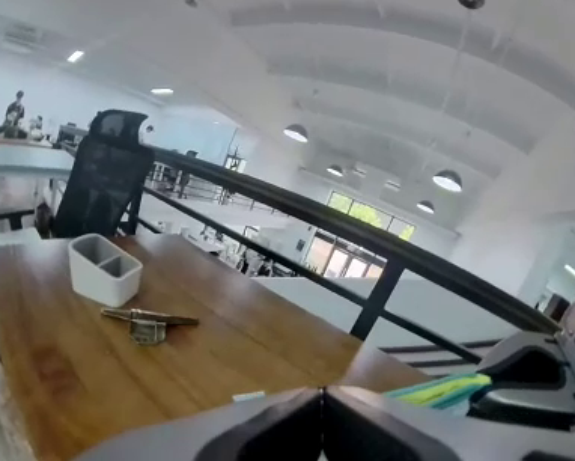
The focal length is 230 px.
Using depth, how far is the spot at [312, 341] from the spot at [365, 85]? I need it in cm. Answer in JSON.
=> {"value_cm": 476}
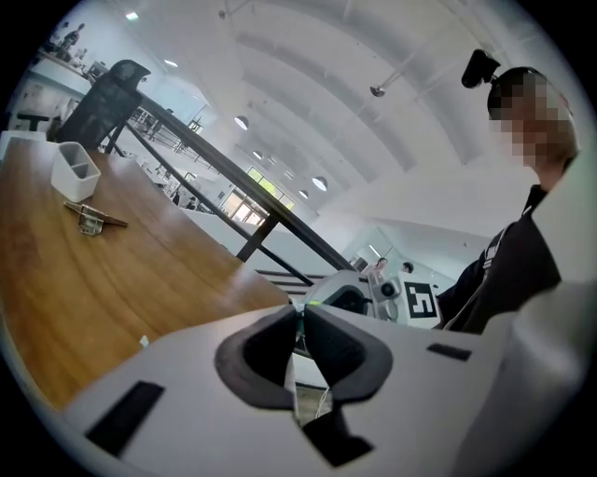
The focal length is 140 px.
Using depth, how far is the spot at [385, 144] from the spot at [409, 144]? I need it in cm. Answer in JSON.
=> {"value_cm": 56}
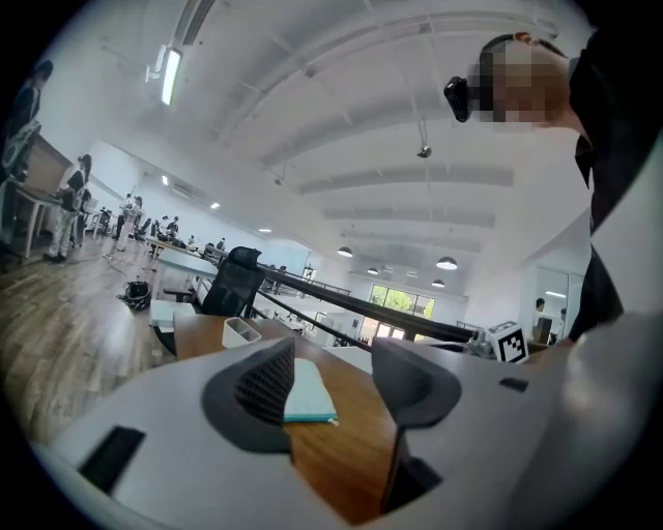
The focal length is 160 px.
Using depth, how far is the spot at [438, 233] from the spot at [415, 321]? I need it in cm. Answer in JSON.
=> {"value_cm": 459}
